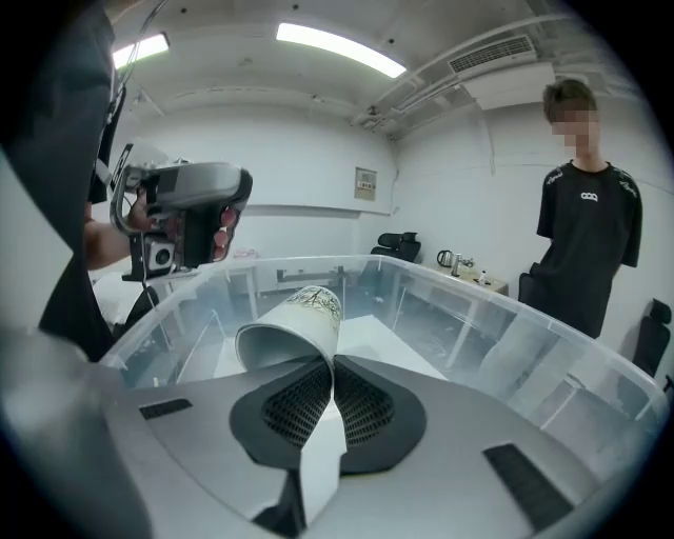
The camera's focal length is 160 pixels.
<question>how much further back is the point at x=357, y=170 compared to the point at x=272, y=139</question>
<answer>approx. 0.66 m</answer>
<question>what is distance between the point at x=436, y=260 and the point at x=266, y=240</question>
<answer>approx. 2.67 m</answer>
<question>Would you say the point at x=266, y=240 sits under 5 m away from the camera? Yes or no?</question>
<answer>yes</answer>
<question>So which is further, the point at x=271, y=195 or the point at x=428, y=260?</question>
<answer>the point at x=428, y=260</answer>
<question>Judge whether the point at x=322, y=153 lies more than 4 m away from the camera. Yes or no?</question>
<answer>no</answer>
